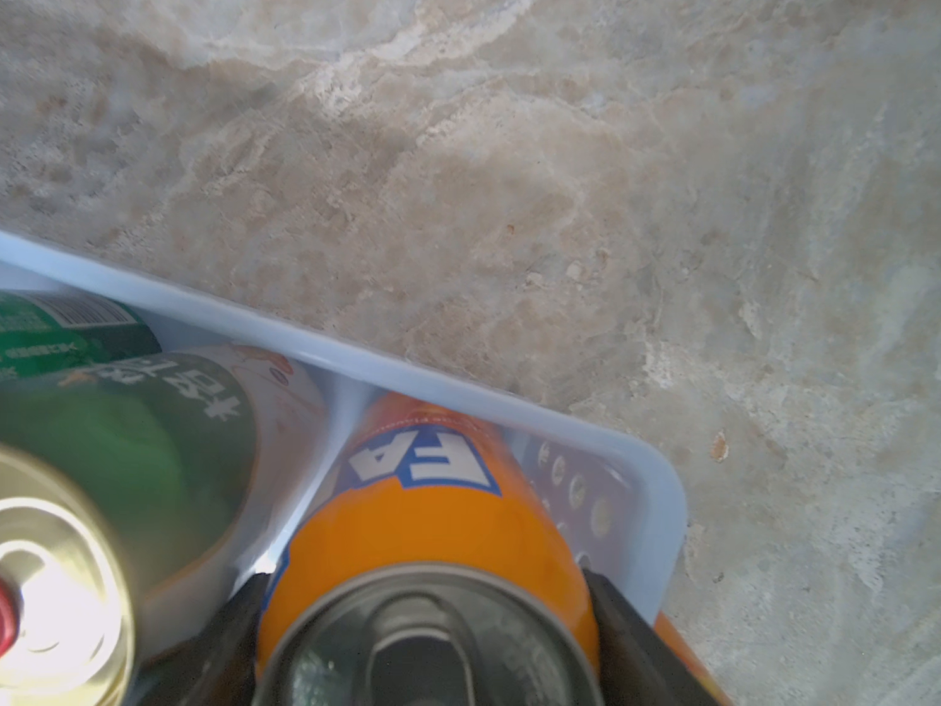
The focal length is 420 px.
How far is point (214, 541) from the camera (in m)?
0.08
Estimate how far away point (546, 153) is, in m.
0.17
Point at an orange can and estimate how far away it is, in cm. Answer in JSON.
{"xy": [427, 554], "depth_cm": 6.5}
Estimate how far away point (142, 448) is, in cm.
7.8
